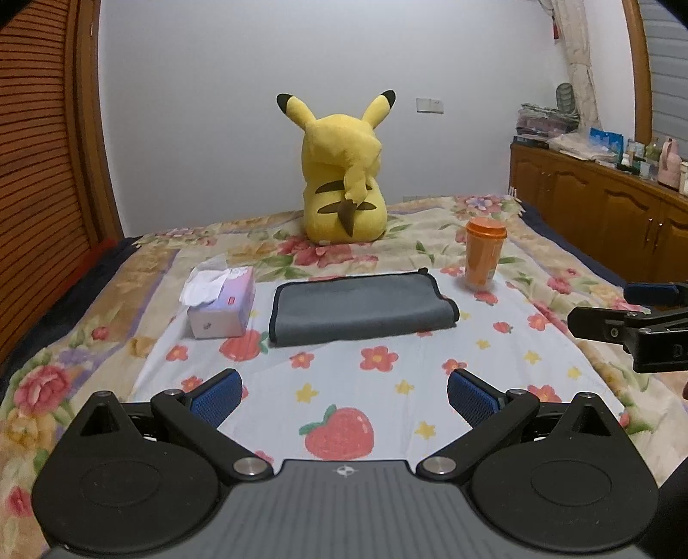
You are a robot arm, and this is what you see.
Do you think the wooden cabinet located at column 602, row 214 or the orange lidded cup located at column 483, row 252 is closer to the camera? the orange lidded cup
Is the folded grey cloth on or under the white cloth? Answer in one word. On
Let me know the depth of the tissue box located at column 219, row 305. 47.8 cm or so.
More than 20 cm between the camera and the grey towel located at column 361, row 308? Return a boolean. true
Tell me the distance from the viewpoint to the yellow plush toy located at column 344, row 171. Roughly 79.2 cm.
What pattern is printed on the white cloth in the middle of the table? It is printed with red strawberries, red flowers and small yellow stars.
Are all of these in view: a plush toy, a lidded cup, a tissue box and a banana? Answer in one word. No
